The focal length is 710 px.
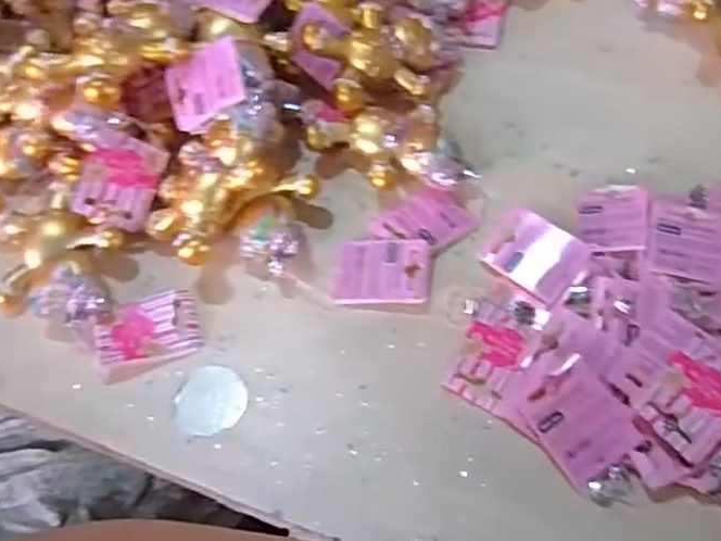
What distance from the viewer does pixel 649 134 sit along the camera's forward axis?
520mm

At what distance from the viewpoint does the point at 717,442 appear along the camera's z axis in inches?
14.60

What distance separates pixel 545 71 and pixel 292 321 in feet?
0.97

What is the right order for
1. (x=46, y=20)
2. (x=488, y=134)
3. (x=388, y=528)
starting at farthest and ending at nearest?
(x=46, y=20) → (x=488, y=134) → (x=388, y=528)

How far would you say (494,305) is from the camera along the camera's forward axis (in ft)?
1.45

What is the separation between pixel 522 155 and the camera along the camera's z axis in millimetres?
521

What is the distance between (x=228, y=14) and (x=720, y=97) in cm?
37.7

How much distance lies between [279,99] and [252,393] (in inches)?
8.81

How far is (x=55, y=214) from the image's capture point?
1.613 feet

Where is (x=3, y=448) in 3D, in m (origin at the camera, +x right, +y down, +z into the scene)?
(-0.288, 0.144, 0.584)

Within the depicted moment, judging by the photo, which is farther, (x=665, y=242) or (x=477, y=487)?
(x=665, y=242)

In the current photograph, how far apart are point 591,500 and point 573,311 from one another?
11.2 centimetres

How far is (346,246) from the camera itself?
476 millimetres

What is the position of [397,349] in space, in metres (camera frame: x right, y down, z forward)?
(0.023, 0.049, 0.434)

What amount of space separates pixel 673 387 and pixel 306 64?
352 millimetres

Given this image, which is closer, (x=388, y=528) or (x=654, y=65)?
(x=388, y=528)

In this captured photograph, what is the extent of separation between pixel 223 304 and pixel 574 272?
9.00 inches

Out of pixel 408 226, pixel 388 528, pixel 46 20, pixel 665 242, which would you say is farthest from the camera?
pixel 46 20

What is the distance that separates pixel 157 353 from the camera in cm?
44.8

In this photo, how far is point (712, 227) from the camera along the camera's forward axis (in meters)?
0.44

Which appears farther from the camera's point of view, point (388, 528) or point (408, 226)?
point (408, 226)

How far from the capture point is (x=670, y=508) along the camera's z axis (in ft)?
1.22

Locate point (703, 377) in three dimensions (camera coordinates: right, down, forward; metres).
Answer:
(0.189, 0.059, 0.382)
